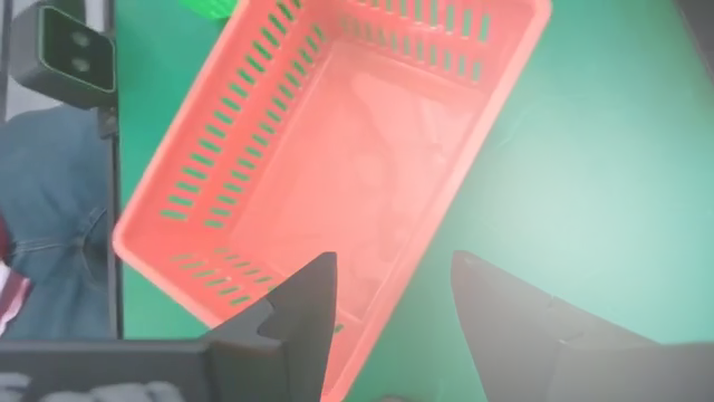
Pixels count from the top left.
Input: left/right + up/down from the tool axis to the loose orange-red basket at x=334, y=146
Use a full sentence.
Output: The alignment correction needed for the loose orange-red basket at x=334, y=146 in the gripper's frame is 2.4 cm left and 1.7 cm up.
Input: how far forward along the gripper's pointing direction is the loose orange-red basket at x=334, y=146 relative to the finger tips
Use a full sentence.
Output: Only counting the approach direction, the loose orange-red basket at x=334, y=146 is forward of the fingertip plane by 9.8 cm.
